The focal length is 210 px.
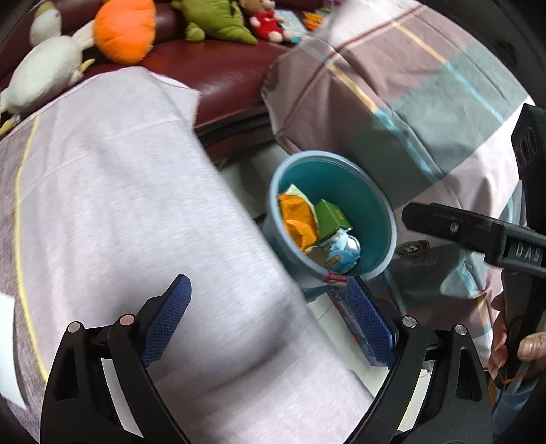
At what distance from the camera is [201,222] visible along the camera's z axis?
178 mm

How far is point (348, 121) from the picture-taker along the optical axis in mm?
333

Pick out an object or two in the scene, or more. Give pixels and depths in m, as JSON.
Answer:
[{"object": "maroon sofa", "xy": [221, 75], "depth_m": 0.451}, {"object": "light blue packet", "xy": [338, 252], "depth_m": 0.287}, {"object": "green box", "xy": [329, 217], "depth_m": 0.362}, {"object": "lilac cloth", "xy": [136, 222], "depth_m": 0.161}, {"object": "striped blanket", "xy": [409, 85], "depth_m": 0.248}, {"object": "blue trash bin", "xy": [370, 211], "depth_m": 0.378}]

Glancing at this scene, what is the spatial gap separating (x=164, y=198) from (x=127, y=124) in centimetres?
13.9

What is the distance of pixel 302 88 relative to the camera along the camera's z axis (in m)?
0.35

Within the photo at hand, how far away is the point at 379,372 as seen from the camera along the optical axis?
0.59m

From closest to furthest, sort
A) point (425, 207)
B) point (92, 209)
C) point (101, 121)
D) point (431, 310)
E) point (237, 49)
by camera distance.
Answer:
point (425, 207)
point (92, 209)
point (101, 121)
point (431, 310)
point (237, 49)

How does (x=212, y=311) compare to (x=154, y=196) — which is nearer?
(x=212, y=311)

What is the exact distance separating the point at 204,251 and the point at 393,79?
405mm

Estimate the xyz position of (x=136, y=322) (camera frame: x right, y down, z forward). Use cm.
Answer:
(-5.2, 4.0, 6.5)

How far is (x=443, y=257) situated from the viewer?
0.28 metres

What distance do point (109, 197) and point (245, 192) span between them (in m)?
0.66

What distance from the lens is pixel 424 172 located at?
252mm

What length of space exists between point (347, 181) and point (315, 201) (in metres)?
0.08

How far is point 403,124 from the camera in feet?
0.84

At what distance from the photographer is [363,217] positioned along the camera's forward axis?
1.305 ft

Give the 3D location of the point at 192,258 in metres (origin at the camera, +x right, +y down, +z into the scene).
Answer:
(-0.061, 0.030, 0.163)

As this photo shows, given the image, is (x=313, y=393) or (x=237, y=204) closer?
(x=313, y=393)
